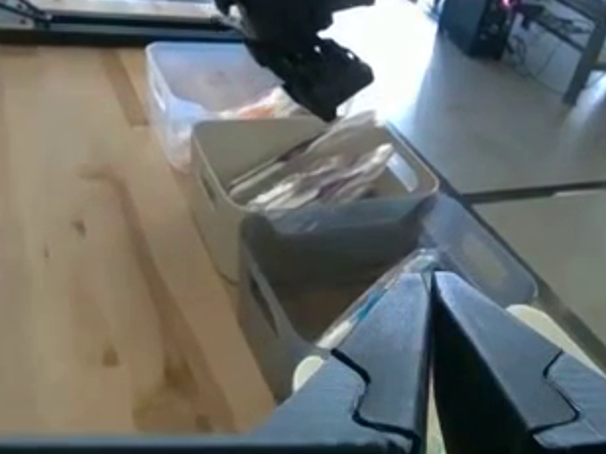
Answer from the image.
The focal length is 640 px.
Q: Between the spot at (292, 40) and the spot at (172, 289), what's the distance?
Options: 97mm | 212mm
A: 212mm
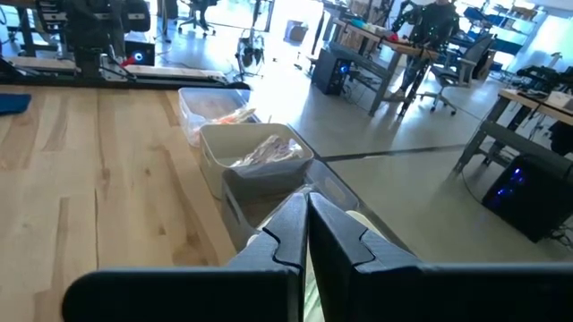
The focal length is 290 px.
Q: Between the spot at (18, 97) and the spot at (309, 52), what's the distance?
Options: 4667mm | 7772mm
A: 4667mm
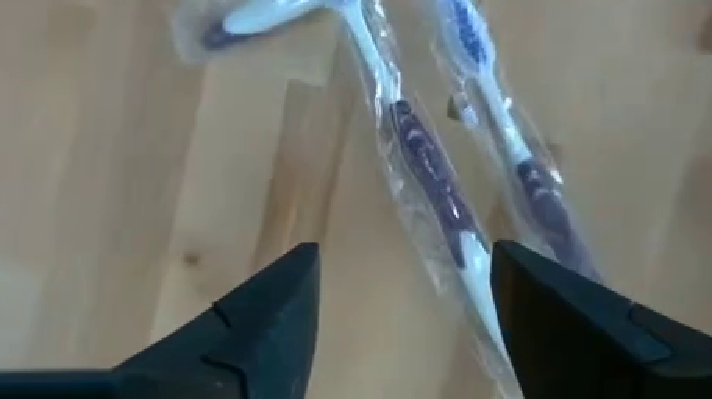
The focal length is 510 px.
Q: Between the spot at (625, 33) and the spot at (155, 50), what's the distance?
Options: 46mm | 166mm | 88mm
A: 166mm
